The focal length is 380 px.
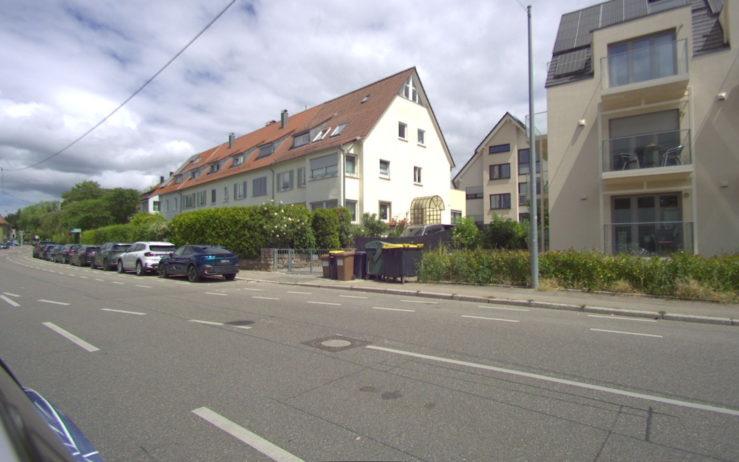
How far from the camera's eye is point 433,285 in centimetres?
1296

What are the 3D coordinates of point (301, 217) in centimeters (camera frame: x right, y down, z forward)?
(-314, -58, 1942)

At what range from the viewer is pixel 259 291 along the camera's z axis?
1308cm

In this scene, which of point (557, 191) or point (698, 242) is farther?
point (557, 191)

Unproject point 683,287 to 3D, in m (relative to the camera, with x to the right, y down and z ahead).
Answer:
(7.65, 1.35, 9.19)

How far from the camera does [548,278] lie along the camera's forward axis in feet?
36.5

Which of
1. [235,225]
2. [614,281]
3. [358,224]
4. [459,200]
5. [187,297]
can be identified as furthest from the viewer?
[459,200]

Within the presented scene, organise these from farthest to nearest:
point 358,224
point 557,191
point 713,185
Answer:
point 358,224 > point 557,191 > point 713,185

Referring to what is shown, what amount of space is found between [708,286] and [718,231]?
4735mm

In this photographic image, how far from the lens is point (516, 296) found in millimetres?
10292

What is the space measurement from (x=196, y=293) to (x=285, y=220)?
721 cm

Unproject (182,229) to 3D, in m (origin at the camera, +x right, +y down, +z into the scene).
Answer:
(-11.37, -0.02, 24.13)

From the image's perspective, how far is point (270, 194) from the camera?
106 feet

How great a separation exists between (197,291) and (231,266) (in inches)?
122

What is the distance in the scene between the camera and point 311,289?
13735mm

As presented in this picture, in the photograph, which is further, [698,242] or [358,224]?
[358,224]

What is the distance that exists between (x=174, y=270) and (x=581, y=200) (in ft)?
54.3

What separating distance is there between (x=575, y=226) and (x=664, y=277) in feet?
16.9

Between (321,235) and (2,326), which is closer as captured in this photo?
(2,326)

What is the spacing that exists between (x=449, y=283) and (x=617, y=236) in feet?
22.0

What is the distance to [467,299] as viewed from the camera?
10.2 metres

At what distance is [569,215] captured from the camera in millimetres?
14690

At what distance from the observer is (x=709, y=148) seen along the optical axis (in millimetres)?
12429
